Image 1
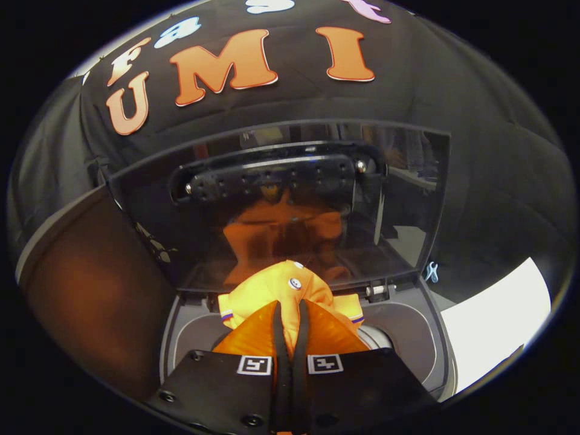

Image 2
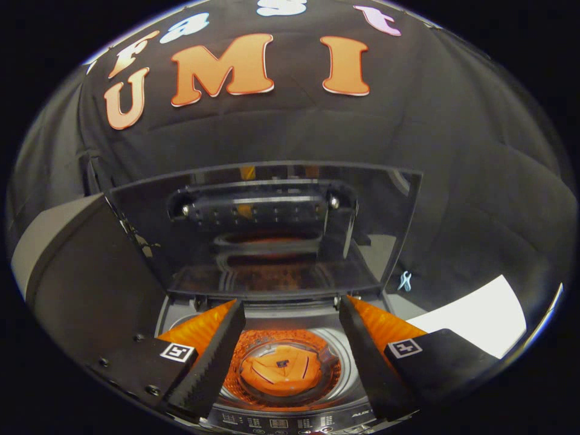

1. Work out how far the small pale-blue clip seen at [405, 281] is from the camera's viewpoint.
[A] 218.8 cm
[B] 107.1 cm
B
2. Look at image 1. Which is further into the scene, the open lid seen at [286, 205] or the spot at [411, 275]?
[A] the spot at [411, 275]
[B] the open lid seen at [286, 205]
A
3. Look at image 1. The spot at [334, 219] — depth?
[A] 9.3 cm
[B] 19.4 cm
B
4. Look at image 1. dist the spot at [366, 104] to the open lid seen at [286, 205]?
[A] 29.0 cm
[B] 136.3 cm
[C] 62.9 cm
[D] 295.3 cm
C
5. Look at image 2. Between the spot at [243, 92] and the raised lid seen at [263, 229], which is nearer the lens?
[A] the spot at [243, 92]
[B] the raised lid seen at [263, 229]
B
